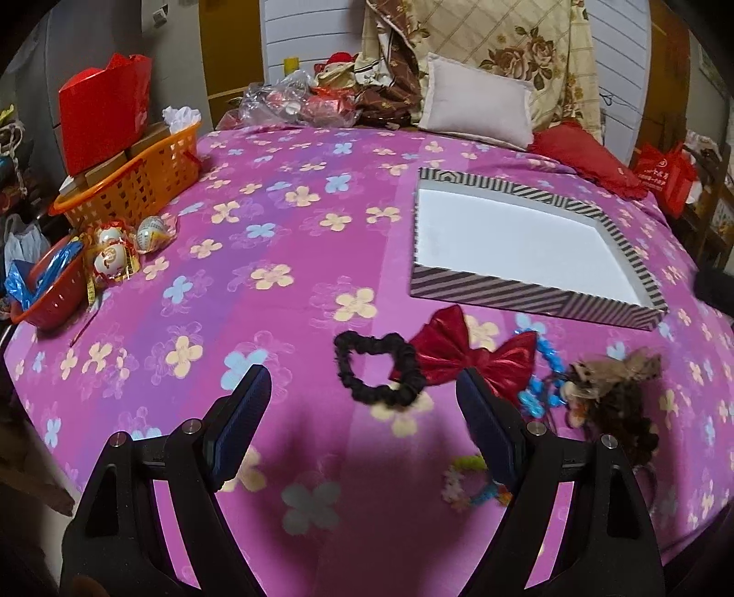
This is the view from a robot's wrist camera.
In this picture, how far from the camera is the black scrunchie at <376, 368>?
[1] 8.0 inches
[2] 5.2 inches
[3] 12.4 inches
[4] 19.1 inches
[1]

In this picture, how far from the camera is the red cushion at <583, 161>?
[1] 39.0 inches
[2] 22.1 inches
[2]

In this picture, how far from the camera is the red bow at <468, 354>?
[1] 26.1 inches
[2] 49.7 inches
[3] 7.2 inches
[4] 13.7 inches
[3]

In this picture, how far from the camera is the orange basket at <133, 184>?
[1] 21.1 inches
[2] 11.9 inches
[2]

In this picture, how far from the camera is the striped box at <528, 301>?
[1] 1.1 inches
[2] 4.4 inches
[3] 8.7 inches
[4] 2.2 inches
[3]

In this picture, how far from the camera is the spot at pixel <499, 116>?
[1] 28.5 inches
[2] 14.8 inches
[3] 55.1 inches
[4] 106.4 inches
[1]

